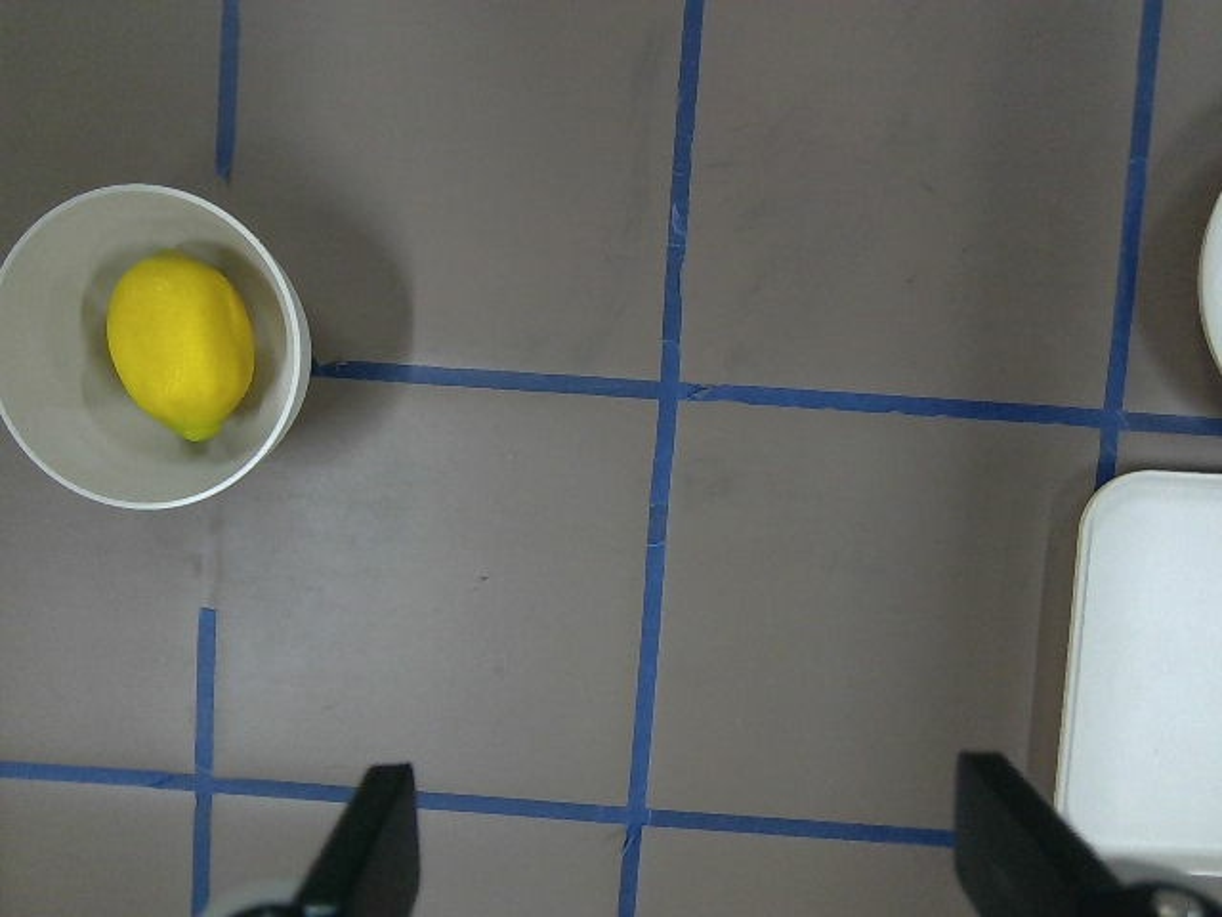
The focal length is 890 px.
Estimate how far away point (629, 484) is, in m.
0.486
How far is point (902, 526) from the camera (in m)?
0.484
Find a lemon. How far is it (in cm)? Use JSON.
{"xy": [180, 339], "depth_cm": 42.5}
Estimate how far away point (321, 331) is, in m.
0.483
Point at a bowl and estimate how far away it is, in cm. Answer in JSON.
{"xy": [69, 411], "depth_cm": 44.4}
